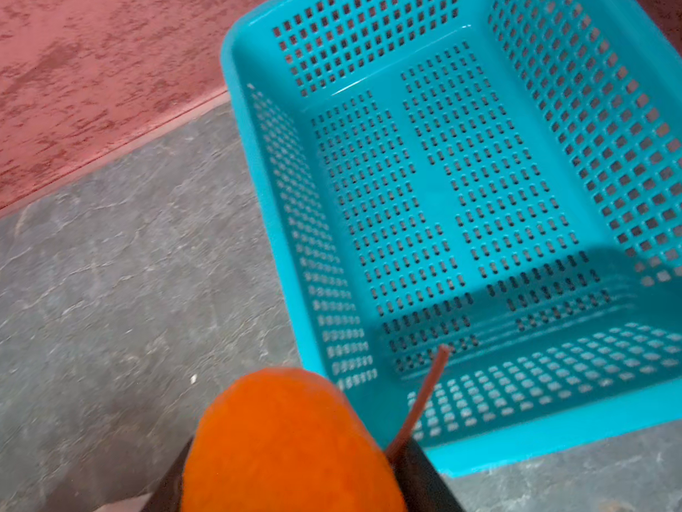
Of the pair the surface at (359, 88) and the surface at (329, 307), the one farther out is the surface at (359, 88).
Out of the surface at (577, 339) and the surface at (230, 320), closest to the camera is the surface at (577, 339).
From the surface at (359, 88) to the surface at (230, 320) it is 26.2 cm.
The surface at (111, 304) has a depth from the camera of 40.4 cm.
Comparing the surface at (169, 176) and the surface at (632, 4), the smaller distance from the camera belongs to the surface at (632, 4).
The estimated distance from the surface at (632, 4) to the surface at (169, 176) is 42.6 cm.
